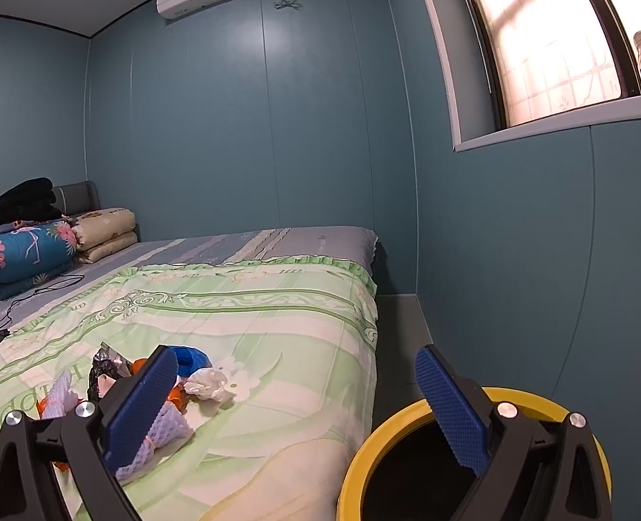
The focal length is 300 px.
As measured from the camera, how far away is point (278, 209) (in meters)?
1.833

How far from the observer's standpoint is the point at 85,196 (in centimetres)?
191.5

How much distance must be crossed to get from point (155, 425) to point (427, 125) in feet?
4.712

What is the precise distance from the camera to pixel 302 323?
1.705 feet

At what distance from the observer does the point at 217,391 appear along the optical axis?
0.323m

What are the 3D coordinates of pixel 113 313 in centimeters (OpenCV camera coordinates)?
(-56.3, 14.5, 65.2)

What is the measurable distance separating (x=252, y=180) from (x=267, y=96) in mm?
567

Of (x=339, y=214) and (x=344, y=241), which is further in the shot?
(x=339, y=214)

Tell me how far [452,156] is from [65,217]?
2096 millimetres

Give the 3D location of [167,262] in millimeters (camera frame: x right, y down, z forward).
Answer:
(-748, 8, 1314)

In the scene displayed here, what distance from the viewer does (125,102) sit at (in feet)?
5.765

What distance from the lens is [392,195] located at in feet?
5.570

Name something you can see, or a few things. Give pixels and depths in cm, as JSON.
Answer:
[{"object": "yellow-rimmed bin", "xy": [394, 436], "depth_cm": 24.4}]

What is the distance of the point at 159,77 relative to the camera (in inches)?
65.75

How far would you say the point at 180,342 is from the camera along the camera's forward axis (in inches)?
20.13

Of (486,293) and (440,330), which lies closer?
(486,293)

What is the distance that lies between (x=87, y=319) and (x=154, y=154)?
5.529 feet

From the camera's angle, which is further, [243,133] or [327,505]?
[243,133]
